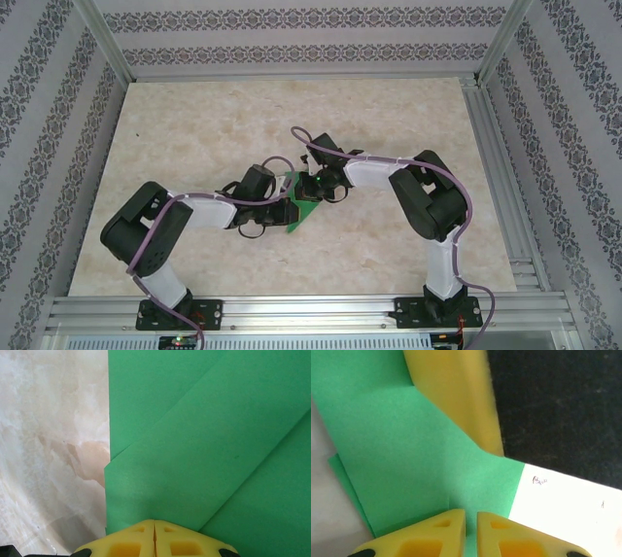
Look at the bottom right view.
Where does the paper near (393,445) sit relative to the end effector, in its frame, along all three axes? Use a full sentence.
Answer:
Along the gripper's own axes, the paper near (393,445) is offset from the fingertips by 2.3cm to the left, 3.3cm up and 0.2cm back.
